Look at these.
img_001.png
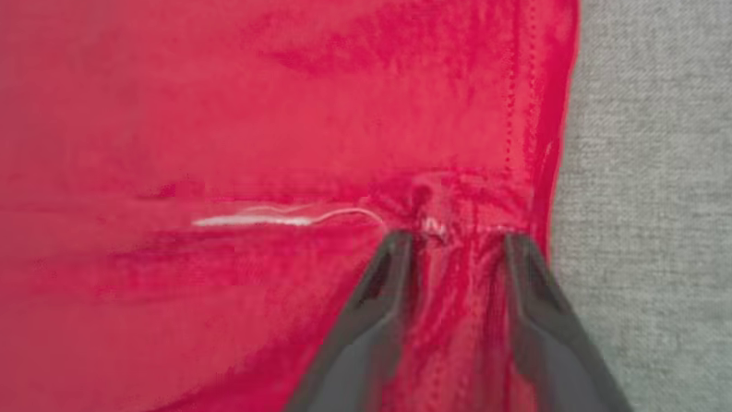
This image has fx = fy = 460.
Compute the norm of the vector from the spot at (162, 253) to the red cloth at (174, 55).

2.2 in.

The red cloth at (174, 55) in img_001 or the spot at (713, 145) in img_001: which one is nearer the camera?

The spot at (713, 145) in img_001.

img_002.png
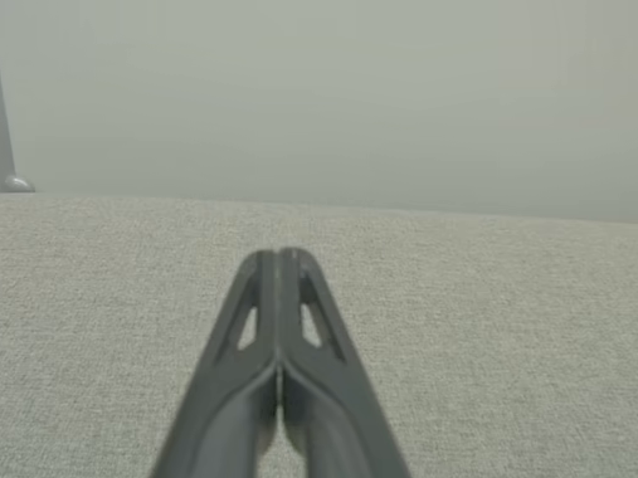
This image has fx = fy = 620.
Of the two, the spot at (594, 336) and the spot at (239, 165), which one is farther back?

The spot at (239, 165).

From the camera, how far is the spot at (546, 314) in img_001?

2.8 in.

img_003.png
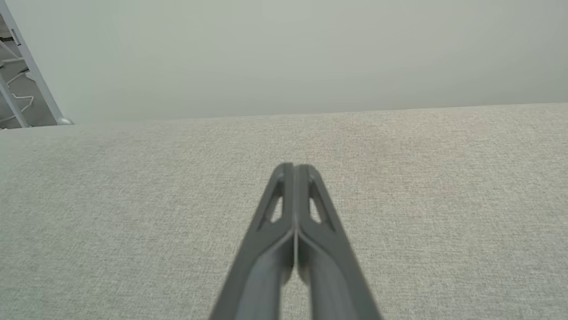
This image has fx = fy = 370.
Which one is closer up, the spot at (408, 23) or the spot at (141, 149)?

The spot at (141, 149).

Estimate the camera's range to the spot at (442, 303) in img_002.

14.2 in.

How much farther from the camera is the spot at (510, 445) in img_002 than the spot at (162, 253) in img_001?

6.1 in.

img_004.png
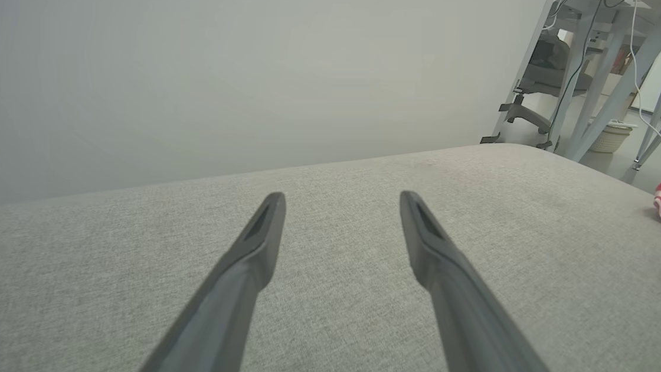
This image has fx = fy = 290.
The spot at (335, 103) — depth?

19.4 in.

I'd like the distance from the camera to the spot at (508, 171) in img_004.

14.7 in.

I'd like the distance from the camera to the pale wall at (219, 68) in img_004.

14.7 in.

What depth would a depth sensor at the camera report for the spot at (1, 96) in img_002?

20.7 in.

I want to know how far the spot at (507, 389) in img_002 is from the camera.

12.0 in.

